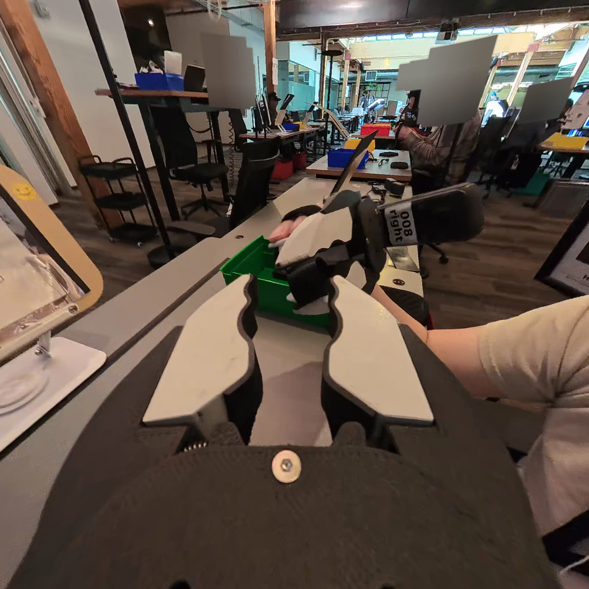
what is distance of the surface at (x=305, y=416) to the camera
~0.399 m
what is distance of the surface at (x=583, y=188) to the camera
~2.967 m
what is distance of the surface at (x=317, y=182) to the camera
~1.769 m
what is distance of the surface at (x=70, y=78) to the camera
~3.617 m
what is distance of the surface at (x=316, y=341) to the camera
~0.528 m
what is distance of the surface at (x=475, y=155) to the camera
~1.721 m
